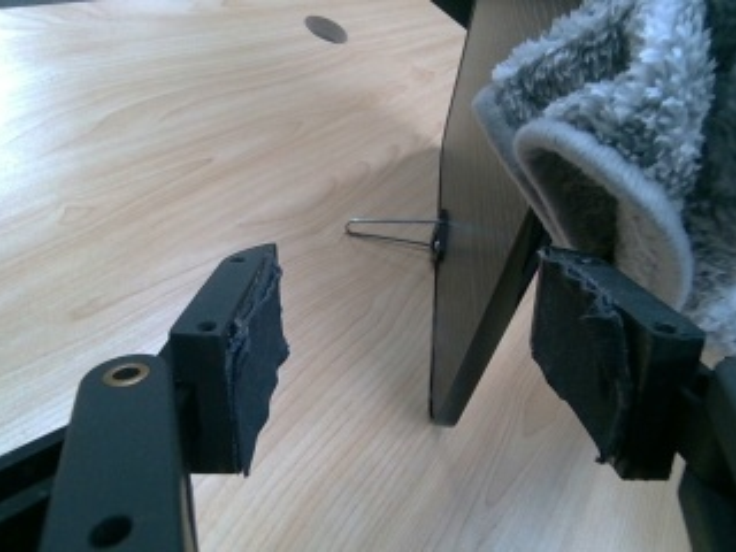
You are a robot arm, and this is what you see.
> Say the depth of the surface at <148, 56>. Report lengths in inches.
15.2 inches
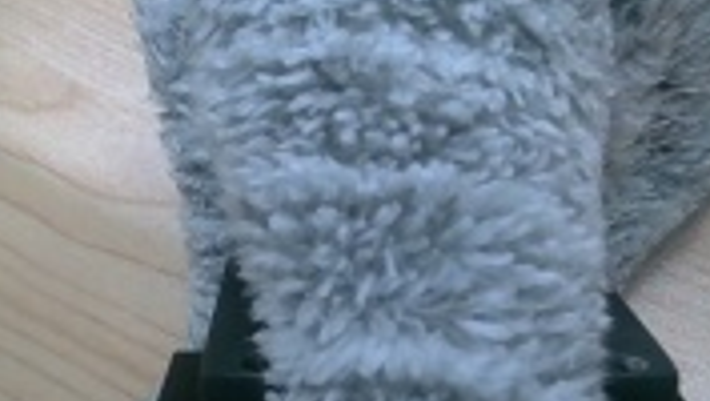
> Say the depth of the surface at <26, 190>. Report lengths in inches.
5.8 inches
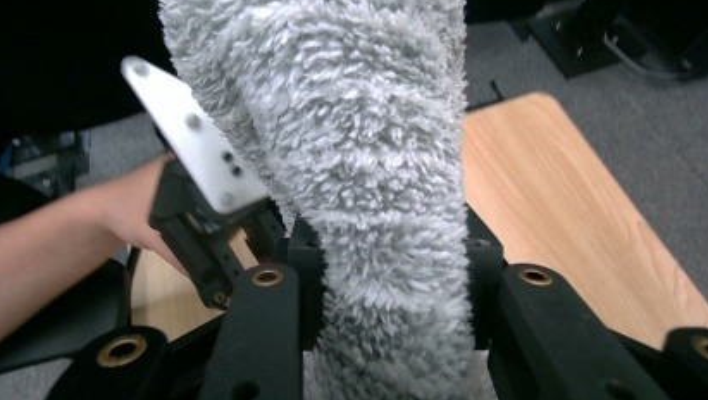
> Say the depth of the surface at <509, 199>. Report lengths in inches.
17.8 inches
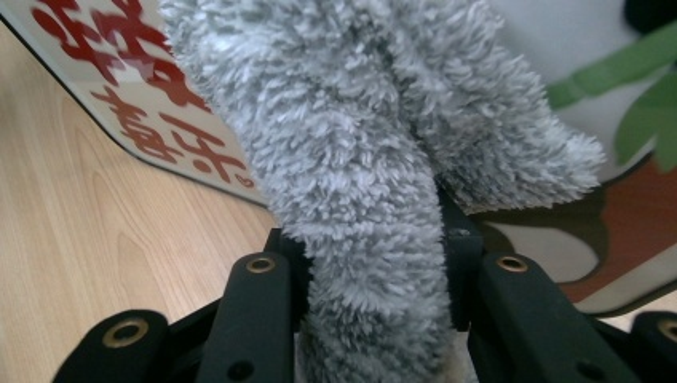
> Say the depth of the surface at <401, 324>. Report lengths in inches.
2.8 inches
